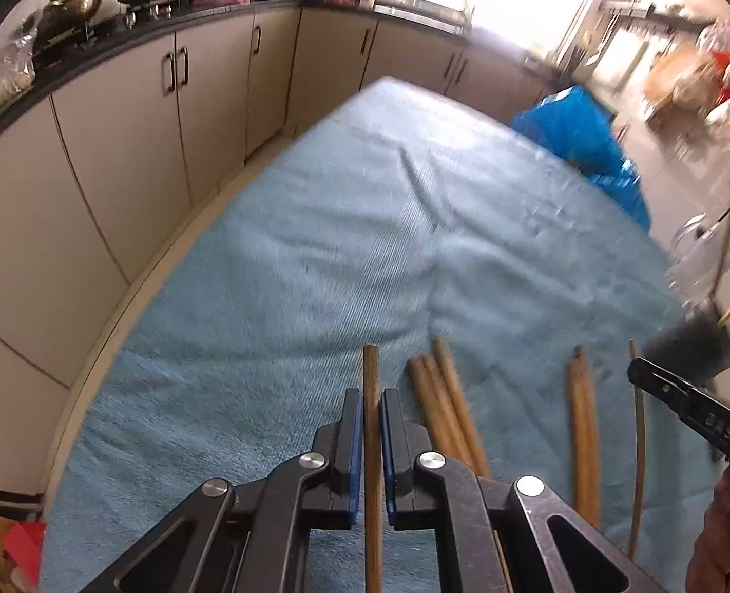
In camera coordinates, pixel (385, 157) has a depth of eleven inches.
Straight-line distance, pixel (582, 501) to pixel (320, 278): nine inches.
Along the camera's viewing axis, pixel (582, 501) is five inches out.
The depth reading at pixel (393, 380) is six inches.
